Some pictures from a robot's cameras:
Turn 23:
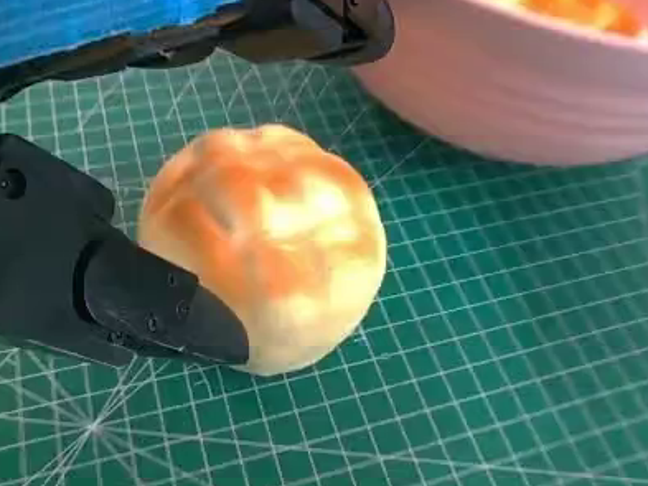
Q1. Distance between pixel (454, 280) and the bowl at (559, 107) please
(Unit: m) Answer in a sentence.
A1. The distance separating pixel (454, 280) and the bowl at (559, 107) is roughly 0.070 m.

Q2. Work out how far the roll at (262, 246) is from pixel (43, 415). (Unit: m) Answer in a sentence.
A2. The actual distance between the roll at (262, 246) and pixel (43, 415) is close to 0.080 m.

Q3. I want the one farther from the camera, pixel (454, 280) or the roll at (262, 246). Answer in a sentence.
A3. Of pixel (454, 280) and the roll at (262, 246), the more distant from the viewpoint is pixel (454, 280).

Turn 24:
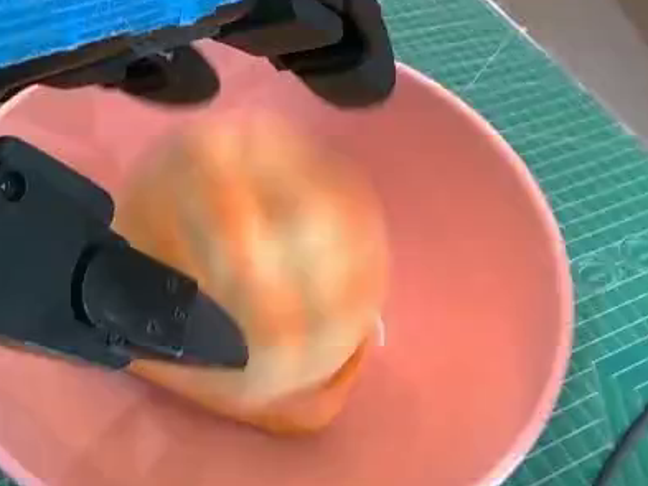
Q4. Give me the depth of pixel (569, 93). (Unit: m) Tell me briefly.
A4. The z-distance from the camera to pixel (569, 93) is 0.429 m.

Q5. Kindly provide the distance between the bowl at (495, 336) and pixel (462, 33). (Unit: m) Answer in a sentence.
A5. The segment joining the bowl at (495, 336) and pixel (462, 33) has a length of 0.288 m.

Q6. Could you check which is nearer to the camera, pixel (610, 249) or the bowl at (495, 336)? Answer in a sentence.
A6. Out of pixel (610, 249) and the bowl at (495, 336), closest to the camera is the bowl at (495, 336).

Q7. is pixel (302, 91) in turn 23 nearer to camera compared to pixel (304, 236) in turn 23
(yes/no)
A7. No.

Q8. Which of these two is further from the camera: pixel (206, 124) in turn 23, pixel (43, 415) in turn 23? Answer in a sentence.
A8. As for pixel (206, 124) in turn 23 and pixel (43, 415) in turn 23, the farther away is pixel (206, 124) in turn 23.

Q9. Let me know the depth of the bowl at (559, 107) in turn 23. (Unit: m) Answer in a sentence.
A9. In camera coordinates, the bowl at (559, 107) in turn 23 has a depth of 0.185 m.

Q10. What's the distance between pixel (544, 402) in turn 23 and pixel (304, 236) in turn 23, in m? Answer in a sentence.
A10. Pixel (544, 402) in turn 23 and pixel (304, 236) in turn 23 are 0.097 m apart.

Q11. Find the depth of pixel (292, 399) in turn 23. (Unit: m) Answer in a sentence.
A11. The z-distance from the camera to pixel (292, 399) in turn 23 is 0.194 m.

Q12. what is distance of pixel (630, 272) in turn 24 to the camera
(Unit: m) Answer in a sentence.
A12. Pixel (630, 272) in turn 24 appears at a camera distance of 0.344 m.

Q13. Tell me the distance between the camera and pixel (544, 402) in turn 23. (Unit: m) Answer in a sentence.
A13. The distance between the lens and pixel (544, 402) in turn 23 is 0.209 m.

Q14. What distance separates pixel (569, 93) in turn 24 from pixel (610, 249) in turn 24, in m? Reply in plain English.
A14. Straight-line distance, pixel (569, 93) in turn 24 to pixel (610, 249) in turn 24: 0.128 m.

